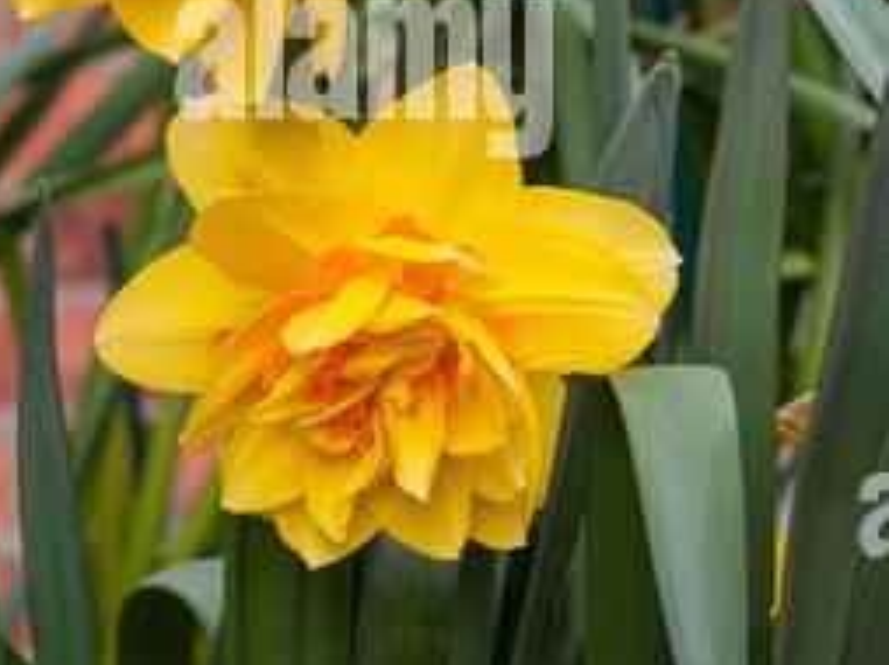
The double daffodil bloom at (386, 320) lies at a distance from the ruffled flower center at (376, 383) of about 17 mm.
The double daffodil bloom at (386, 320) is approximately 97 mm in width.
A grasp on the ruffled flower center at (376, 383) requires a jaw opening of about 53 mm.
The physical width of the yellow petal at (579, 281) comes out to 31 mm.
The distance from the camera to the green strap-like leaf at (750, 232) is 760 mm.
